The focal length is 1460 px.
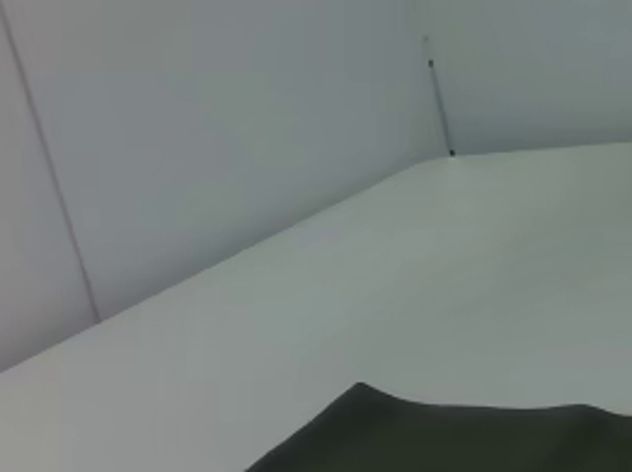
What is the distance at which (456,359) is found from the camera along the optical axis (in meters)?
0.754

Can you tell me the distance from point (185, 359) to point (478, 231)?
0.228 metres

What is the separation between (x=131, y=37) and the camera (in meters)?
1.060

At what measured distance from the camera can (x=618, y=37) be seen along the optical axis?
110.9 cm

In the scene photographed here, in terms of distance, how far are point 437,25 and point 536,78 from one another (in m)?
0.107

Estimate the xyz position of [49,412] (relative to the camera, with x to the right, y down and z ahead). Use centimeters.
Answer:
(-15.0, 10.0, 85.8)

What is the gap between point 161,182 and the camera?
108.0 cm

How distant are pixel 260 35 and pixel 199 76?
0.067 metres

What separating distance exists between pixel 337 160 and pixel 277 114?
2.94 inches

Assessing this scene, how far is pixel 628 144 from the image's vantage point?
113.0 cm

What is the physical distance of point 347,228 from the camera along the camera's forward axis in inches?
43.31

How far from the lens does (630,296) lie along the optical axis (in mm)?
779

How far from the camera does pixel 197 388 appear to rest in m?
0.825

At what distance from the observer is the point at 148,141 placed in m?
1.072

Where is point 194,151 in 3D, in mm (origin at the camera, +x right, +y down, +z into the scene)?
(-89, -63, 1100)

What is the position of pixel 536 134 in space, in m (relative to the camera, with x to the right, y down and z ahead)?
(0.182, -0.084, 1.202)

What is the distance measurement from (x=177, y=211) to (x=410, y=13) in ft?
0.963

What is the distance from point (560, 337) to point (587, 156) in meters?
0.403
